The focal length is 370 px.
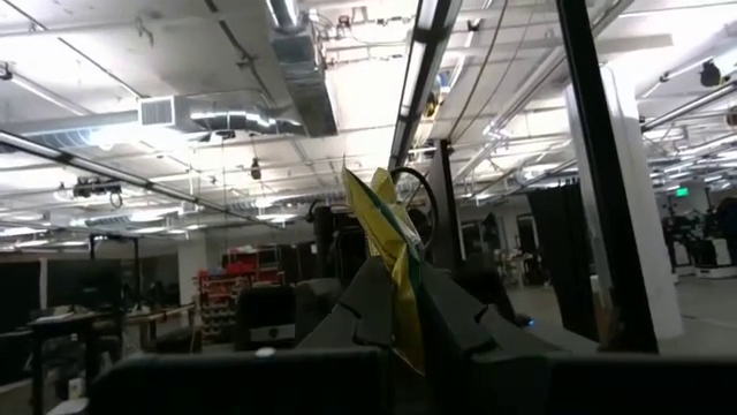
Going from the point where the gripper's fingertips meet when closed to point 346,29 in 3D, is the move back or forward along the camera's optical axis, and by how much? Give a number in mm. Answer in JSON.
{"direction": "forward", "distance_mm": 2778}

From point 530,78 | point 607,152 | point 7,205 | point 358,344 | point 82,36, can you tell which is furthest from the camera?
point 7,205

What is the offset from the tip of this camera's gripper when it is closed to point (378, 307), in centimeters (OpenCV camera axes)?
(-0.9, 0.0, -3.5)

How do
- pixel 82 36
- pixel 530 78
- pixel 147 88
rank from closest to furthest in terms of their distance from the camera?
pixel 82 36, pixel 147 88, pixel 530 78

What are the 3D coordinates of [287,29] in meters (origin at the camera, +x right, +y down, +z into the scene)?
(-0.573, -1.229, 2.514)

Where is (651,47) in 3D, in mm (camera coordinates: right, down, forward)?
(2571, -1500, 3394)

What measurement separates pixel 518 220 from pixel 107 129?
506.9 centimetres

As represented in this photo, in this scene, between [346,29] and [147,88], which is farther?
[147,88]

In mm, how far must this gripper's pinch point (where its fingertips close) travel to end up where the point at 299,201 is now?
5663

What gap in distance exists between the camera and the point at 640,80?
402.3 cm

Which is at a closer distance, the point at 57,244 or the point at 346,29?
the point at 346,29

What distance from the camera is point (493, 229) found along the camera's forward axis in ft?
17.66

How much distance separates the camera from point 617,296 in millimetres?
555

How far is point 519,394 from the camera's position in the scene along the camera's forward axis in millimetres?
44

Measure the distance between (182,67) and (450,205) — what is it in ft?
10.56

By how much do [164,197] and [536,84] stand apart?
198.14 inches

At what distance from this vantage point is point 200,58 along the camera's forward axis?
3176 mm

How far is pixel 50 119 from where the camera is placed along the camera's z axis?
11.049ft

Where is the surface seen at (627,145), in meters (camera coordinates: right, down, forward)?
(2.579, -0.658, 3.733)

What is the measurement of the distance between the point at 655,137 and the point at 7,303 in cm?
764.0

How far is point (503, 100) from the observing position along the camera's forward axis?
4.42 metres

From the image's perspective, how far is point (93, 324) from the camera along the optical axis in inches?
140.26

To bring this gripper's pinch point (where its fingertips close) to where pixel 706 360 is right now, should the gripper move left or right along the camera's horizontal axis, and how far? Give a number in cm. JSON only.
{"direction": "right", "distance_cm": 2.3}

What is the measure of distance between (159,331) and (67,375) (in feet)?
3.12

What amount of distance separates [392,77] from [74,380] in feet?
13.66

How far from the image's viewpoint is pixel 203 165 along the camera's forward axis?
204.24 inches

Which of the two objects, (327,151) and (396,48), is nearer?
(396,48)
